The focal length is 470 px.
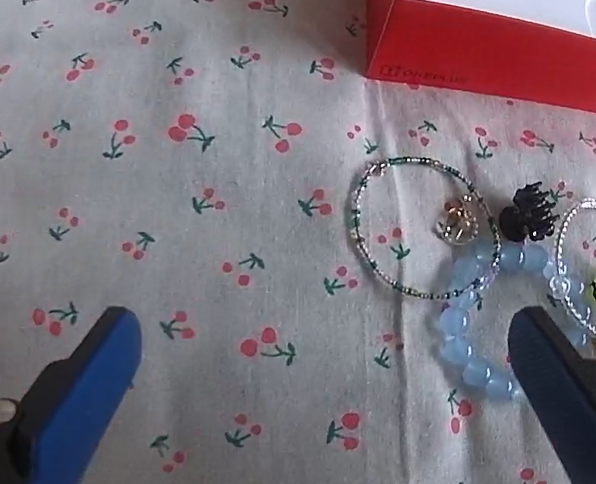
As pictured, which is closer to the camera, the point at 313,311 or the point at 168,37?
the point at 313,311

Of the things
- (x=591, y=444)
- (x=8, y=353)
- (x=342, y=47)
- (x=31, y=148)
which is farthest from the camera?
(x=342, y=47)

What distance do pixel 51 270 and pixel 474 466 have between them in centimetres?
17.5

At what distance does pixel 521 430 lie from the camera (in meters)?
0.159

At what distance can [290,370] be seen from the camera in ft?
0.526

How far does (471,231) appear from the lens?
0.598 feet

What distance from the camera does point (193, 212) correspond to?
17.2 centimetres

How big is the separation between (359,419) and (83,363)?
0.106m

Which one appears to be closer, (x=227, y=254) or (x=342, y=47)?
(x=227, y=254)

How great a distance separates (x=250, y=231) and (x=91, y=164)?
0.229ft

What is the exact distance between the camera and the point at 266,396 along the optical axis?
157 millimetres

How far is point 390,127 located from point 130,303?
125mm

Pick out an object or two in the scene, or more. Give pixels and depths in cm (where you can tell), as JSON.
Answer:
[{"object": "thin green bracelet", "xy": [403, 161]}, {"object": "blue bead bracelet", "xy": [467, 361]}, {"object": "open red box", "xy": [525, 73], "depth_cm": 18.1}]

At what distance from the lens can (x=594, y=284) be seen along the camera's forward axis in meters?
0.174

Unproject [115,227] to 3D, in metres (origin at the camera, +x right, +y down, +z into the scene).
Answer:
(-0.069, -0.004, 0.168)

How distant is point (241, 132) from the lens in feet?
0.590

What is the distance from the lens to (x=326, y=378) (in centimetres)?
16.0

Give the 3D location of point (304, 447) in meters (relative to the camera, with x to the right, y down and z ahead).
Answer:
(0.001, 0.072, 0.153)
